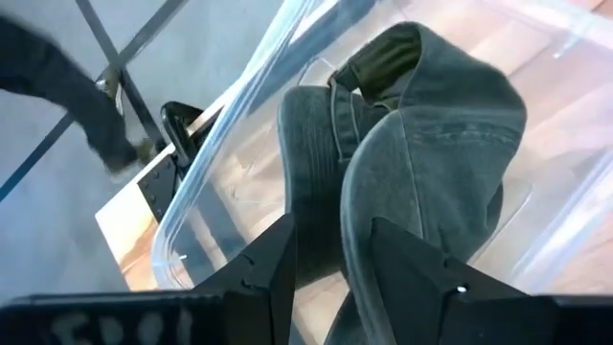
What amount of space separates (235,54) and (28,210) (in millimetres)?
1679

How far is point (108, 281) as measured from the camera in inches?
64.48

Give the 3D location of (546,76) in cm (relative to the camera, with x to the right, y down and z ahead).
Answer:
(20.3, -8.5, 26.3)

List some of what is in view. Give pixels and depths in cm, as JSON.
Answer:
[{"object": "dark grey-green hat", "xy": [420, 163], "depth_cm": 15.1}]

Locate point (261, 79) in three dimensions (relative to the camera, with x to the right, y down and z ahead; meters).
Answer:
(-0.030, -0.061, 0.195)

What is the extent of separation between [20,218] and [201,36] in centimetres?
166.5

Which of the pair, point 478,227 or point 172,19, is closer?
point 478,227

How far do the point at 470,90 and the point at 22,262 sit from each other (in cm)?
262.0

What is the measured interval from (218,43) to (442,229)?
4.878 ft

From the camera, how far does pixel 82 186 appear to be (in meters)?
1.722

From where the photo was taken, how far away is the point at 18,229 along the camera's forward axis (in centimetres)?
192.4

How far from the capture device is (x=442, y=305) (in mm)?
61

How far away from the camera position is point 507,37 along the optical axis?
27.3 centimetres

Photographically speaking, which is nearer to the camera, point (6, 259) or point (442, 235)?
point (442, 235)

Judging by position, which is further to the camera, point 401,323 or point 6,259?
point 6,259

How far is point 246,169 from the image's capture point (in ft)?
1.190

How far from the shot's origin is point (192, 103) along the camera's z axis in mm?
1453

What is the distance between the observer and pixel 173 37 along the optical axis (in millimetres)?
1508
